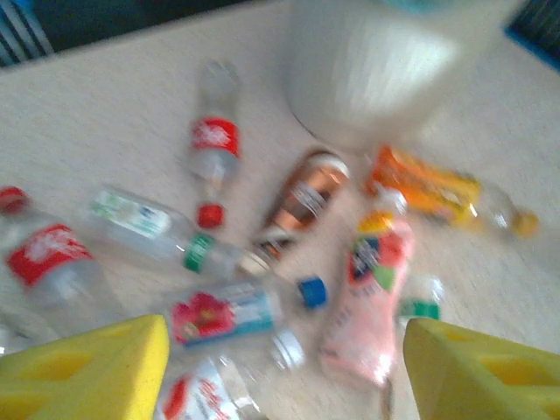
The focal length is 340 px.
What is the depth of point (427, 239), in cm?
41.4
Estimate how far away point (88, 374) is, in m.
0.061
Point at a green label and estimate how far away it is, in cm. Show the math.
Pixel: (201, 244)
Endpoints: (189, 270), (206, 234)
Size in the image = sqrt((206 - 189)^2 + (270 - 234)^2) = 40 px
Actual size: about 3.9 cm
Distance from the camera = focal length * actual size / size in the image = 340 * 3.9 / 40 = 33.1 cm
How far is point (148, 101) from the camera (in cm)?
48.5
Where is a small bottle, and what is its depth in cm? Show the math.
Pixel: (214, 153)
Endpoints: (191, 142), (239, 148)
Size in the image = sqrt((239 - 191)^2 + (148 - 142)^2) = 48 px
Actual size: about 5.4 cm
Distance from the camera = focal length * actual size / size in the image = 340 * 5.4 / 48 = 38.3 cm
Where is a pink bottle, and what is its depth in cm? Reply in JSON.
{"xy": [359, 349], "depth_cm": 28.2}
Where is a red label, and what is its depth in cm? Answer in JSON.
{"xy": [53, 247], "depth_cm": 30.9}
